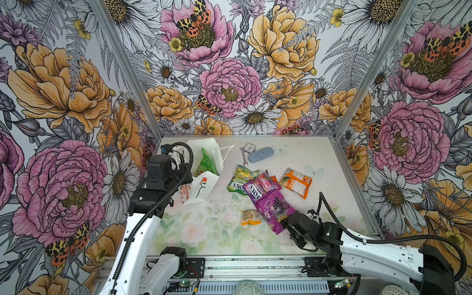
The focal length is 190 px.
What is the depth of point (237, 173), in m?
1.011
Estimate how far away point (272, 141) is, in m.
1.229
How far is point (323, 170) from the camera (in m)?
1.065
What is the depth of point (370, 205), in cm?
98.4
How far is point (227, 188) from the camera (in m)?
0.979
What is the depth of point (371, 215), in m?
0.952
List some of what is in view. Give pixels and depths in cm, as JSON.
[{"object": "blue grey glasses case", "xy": [260, 154], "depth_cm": 110.3}, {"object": "silver wrench", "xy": [242, 149], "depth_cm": 115.6}, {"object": "small square clock", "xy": [250, 148], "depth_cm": 114.0}]
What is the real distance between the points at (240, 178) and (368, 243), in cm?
60.2
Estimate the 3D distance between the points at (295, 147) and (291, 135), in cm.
13.4
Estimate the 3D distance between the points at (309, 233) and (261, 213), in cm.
26.9
